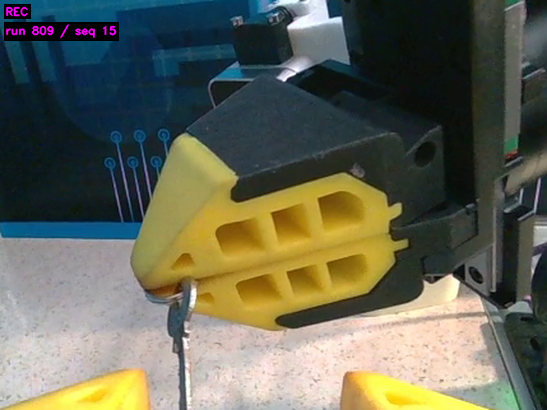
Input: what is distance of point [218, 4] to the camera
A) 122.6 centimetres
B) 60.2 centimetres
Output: B
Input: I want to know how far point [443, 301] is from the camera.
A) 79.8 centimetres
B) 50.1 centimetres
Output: B
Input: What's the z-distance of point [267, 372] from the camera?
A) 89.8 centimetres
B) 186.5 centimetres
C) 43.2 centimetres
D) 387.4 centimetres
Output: C
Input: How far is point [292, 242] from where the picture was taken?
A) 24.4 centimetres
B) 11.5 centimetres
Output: B
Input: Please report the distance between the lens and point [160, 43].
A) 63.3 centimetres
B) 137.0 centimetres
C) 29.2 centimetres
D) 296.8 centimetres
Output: A
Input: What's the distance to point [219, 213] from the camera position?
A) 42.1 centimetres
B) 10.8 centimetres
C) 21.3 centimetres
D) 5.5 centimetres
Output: B
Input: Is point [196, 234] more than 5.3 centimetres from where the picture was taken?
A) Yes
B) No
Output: A
